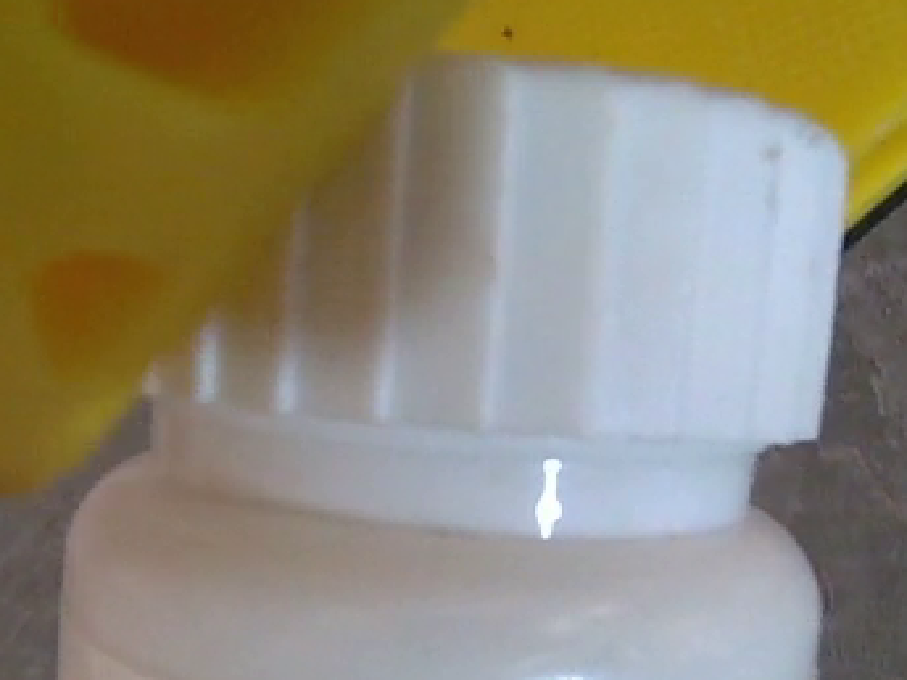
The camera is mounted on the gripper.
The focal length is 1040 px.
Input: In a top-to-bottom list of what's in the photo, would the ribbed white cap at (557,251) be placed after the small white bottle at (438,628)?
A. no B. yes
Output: A. no
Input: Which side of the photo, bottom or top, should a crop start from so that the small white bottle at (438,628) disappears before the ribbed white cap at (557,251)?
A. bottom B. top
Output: A. bottom
